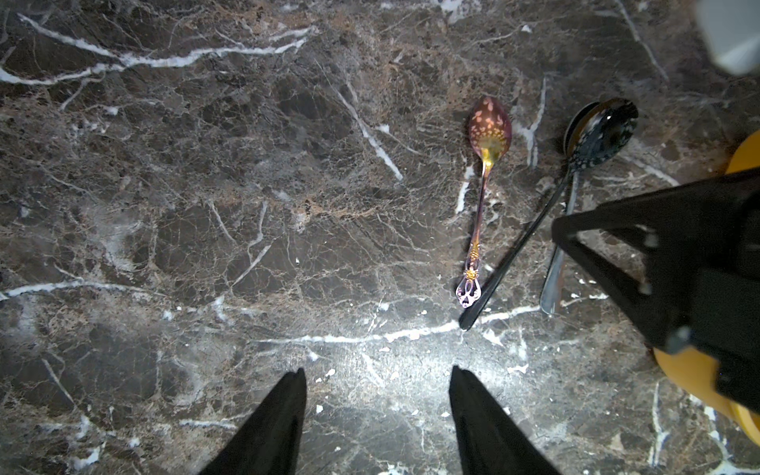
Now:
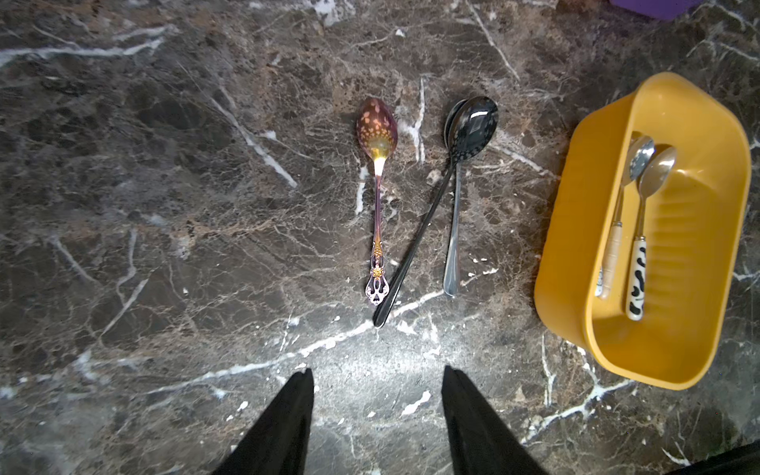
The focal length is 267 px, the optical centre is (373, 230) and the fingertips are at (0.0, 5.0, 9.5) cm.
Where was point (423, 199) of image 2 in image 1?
[529, 207]
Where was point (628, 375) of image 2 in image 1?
out of view
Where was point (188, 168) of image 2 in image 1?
[312, 153]
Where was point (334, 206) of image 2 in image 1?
[435, 203]
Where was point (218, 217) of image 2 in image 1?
[331, 199]
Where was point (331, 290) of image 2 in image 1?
[421, 284]
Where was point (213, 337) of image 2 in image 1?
[314, 305]
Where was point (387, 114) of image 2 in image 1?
[502, 113]
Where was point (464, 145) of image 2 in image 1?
[588, 152]
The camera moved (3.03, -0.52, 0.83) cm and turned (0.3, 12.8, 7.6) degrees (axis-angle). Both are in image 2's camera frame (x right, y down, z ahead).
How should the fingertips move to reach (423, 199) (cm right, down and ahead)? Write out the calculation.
Same point in image 1: (529, 207)
Lens distortion: small
With the camera's turn undone = (529, 207) rotated by (-0.3, -12.8, -7.6) degrees = (454, 196)
Shift in x = 454 - 423 = 31 px
Pixels from centre = 454 - 373 = 81 px
Depth = (focal length * move right - pixels from centre * move ahead) / shift = (267 * 3.03 - 81 * 0.83) / 31 = (809.01 - 67.23) / 31 = 741.78 / 31 = 23.9 cm
Right of the camera: about 4.5 cm
Down from the camera: about -2.6 cm
From the fingertips = (right, down, depth) - fingertips = (4.5, -2.6, 23.9) - (0.0, 5.0, 9.5) = (4.5, -7.6, 14.4) cm
Is that point where the fingertips would close? no
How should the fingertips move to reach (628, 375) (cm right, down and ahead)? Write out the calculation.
Same point in image 1: out of view, so can't triangulate
Estimated depth: about 22.0 cm
Right of the camera: about 21.2 cm
Down from the camera: about 11.2 cm
From the fingertips = (right, down, depth) - fingertips = (21.2, 11.2, 22.0) - (0.0, 5.0, 9.5) = (21.2, 6.2, 12.5) cm
Is that point where the fingertips would close? no
